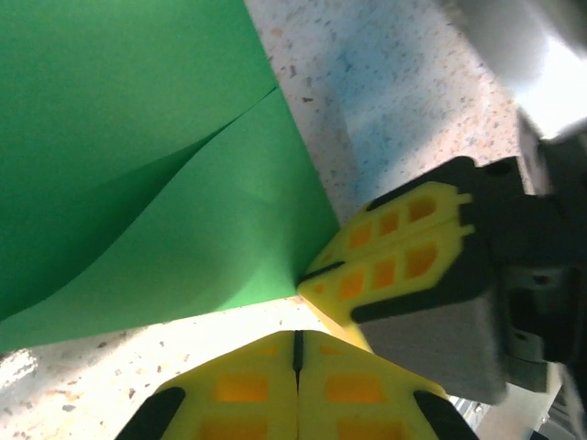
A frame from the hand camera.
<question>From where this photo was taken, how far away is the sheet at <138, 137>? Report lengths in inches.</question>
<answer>about 3.3 in</answer>
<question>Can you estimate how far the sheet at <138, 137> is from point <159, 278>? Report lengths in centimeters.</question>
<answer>about 3.6 cm</answer>
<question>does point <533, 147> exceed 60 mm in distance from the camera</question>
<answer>yes</answer>
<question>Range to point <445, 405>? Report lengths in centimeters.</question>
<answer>about 5.8 cm</answer>
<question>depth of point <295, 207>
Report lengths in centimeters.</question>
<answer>about 12.0 cm</answer>
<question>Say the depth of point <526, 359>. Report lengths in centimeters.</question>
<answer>about 9.4 cm</answer>
